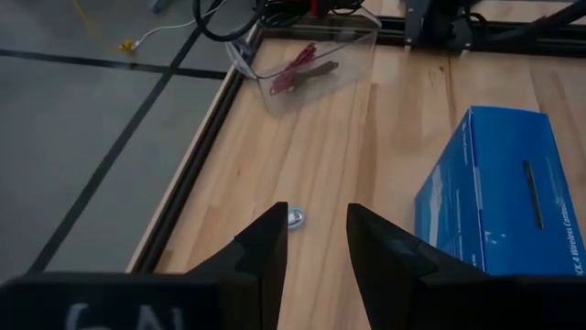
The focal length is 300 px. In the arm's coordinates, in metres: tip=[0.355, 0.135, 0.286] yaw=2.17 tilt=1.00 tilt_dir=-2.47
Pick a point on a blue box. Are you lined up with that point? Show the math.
Blue box: pixel (495, 216)
Spot straight below the gripper: below the image
Gap right in the image ≈ 0.123 m
Gap up in the image ≈ 0.049 m
Image right, in the arm's axes = (cos(yaw), sin(yaw)) = (cos(2.17), sin(2.17)) = (-0.564, 0.826)
Image up, in the arm's axes = (-sin(yaw), cos(yaw)) = (-0.826, -0.564)
Move = gap right × image right + gap up × image up = 0.123 × (-0.564, 0.826) + 0.049 × (-0.826, -0.564) = (-0.110, 0.074) m
New position = tip + move = (0.355, 0.135) + (-0.110, 0.074) = (0.245, 0.209) m
Length of the move = √((-0.110)² + 0.074²) = 0.133 m
Lined up (within 0.02 m)? 0.133 ≥ 0.02, so no
